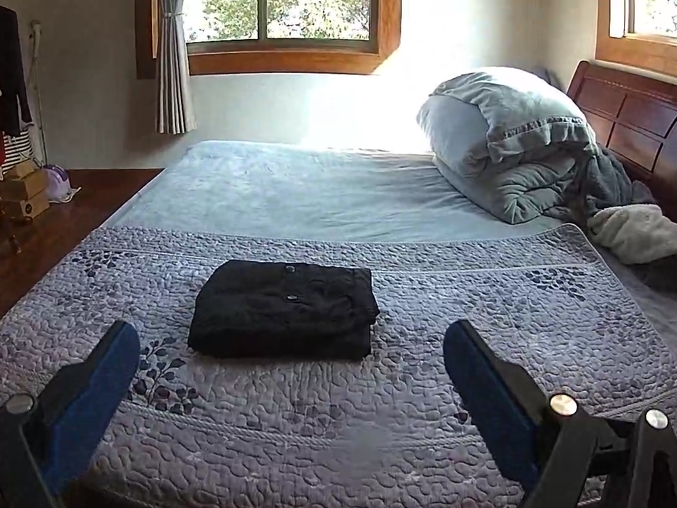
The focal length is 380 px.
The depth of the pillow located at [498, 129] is 109.3 cm.
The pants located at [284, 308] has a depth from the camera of 67.1 cm.
